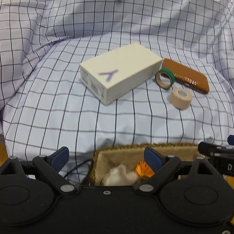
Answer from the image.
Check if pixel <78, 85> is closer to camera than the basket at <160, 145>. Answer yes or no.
no

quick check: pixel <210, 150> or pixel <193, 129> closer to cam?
That would be pixel <210, 150>.

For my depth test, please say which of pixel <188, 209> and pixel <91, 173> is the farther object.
I think pixel <91, 173>.

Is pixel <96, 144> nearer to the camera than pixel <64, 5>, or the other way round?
The closer one is pixel <96, 144>.

